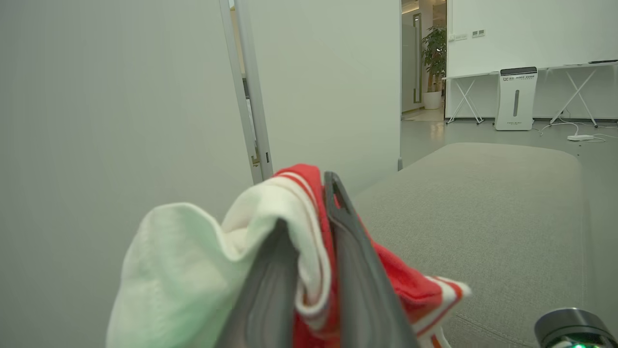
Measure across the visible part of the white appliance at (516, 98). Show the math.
Actual size ≈ 32.1 cm
Opposite edges: (499, 97), (533, 100)
Size in pixels = √((533 - 499)² + (100 - 97)²) = 34 px
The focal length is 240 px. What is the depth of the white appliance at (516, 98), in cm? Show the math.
Depth = focal length · actual size / size in pixels = 240 · 32.1 / 34 = 226.6 cm
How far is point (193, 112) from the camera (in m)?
0.61
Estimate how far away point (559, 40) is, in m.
2.20
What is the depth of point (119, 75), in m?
0.50
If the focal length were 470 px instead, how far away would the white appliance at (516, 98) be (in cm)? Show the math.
Depth = focal length · actual size / size in pixels = 470 · 32.1 / 34 = 443.7 cm
